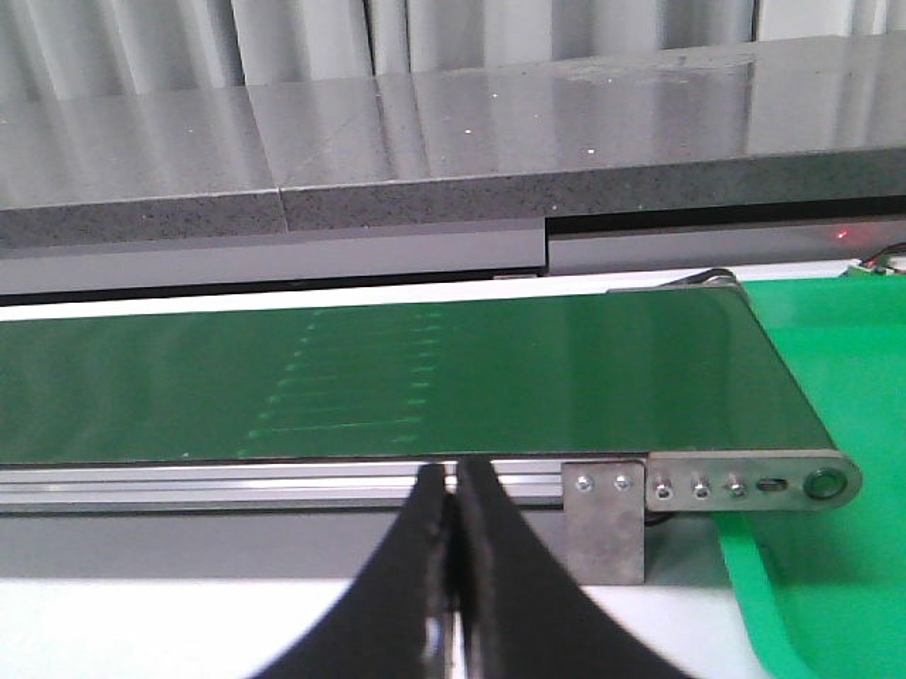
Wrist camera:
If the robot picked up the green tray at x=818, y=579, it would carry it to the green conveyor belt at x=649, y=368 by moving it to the left in the frame.
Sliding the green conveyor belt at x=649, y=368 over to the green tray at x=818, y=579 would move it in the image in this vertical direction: down.
